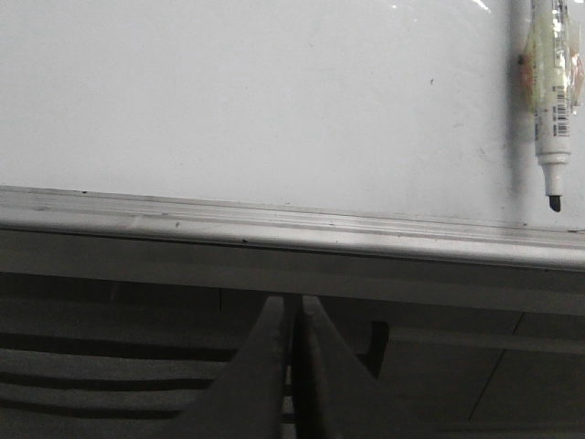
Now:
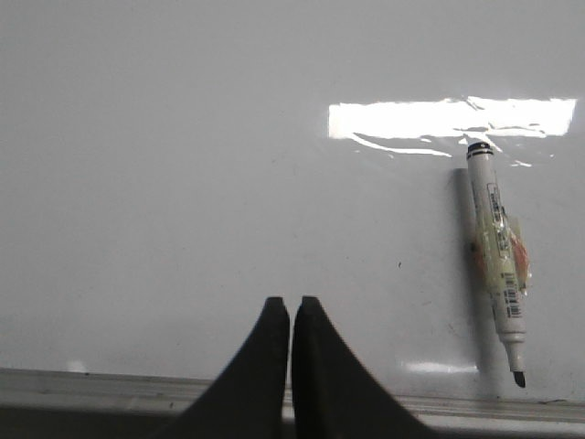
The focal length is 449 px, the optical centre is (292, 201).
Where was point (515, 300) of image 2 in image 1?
[565, 117]
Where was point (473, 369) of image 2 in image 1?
[502, 195]
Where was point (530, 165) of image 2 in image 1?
out of view
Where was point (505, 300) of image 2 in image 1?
[552, 117]
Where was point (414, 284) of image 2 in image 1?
[446, 104]
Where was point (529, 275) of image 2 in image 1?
[582, 93]
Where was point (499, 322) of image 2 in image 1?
[541, 142]
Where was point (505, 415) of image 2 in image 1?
[531, 242]
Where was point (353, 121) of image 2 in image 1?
out of view
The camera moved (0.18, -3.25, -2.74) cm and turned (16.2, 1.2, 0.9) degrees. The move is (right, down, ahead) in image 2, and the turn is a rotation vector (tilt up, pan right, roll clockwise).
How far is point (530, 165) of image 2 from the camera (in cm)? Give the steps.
In image 1: out of view, so can't triangulate
Depth ≈ 28.7 cm
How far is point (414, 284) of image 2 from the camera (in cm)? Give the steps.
In image 1: (446, 104)
Lens distortion: small
With the camera's turn undone = (446, 104) rotated by (-16.2, -1.2, -0.9) degrees = (432, 230)
Shift in y = 230 - 284 = -54 px
Pixels from centre = 230 - 201 = 29 px
Depth = (focal length × move down - pixels from centre × move ahead) / shift = (449 × (-3.25) - 29 × (-2.74)) / (-54) = (-1459.25 - (-79.46)) / (-54) = -1379.79 / (-54) = 25.6 cm
